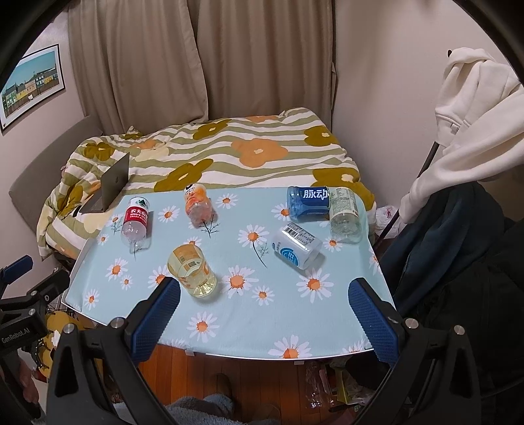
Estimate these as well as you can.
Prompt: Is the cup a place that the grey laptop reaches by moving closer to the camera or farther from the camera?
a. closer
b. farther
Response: a.

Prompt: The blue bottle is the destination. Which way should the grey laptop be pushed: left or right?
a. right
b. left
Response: a.

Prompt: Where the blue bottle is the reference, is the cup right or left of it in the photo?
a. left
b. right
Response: a.

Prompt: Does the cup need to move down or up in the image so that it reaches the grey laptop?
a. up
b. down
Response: a.

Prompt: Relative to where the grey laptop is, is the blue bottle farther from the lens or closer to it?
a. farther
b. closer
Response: b.

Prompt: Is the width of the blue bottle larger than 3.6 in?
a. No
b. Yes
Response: a.

